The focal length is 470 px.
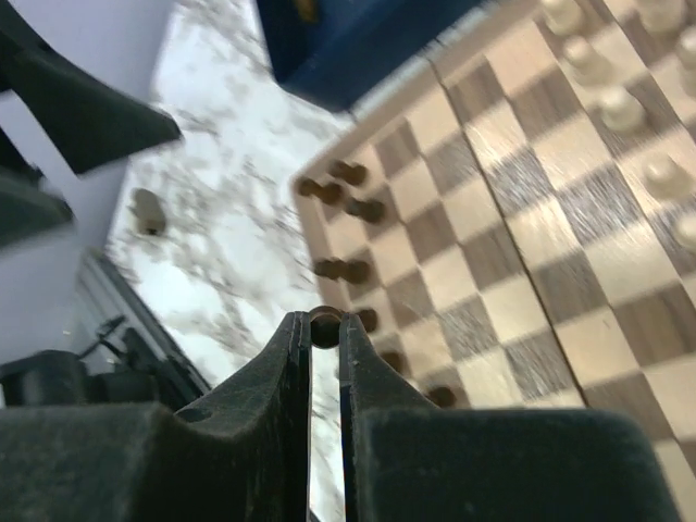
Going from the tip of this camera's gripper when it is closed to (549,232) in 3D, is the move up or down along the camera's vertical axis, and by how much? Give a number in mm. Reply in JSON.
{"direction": "up", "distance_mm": 34}

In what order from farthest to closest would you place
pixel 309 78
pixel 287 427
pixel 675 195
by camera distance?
pixel 309 78
pixel 675 195
pixel 287 427

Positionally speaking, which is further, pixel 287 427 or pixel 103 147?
pixel 103 147

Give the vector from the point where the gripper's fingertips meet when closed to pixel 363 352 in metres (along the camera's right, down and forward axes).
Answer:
(0.010, 0.001, -0.044)

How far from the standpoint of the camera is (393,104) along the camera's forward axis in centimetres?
31.0

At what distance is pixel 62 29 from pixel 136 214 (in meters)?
0.239

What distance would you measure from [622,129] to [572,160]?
0.98 inches

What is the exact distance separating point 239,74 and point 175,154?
13.3 centimetres

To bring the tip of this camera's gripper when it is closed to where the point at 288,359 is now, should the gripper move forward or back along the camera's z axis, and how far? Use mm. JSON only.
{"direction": "back", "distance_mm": 47}

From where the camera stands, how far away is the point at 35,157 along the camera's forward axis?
59.4 centimetres

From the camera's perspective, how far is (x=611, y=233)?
0.221m

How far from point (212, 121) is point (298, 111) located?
135 mm

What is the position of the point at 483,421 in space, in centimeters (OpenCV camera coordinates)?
(0.9, 1.1, 3.3)

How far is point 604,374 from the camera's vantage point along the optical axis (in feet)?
0.717

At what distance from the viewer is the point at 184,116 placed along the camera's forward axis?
21.20 inches

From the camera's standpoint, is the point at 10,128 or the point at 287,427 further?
the point at 10,128

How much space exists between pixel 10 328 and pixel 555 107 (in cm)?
76.0

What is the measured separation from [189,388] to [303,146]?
27.9 cm

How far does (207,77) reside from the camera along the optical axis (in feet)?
1.684

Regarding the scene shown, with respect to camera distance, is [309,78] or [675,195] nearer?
[675,195]

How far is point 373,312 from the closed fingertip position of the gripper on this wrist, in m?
0.162

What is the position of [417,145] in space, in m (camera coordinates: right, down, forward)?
(0.043, -0.072, 0.296)

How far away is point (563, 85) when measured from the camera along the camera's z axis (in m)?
0.240

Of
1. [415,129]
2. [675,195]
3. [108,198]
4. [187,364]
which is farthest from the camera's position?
[108,198]

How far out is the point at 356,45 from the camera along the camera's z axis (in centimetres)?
30.6

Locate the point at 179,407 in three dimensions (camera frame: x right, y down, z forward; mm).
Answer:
(-177, 154, 493)

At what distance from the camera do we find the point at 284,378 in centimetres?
9.1
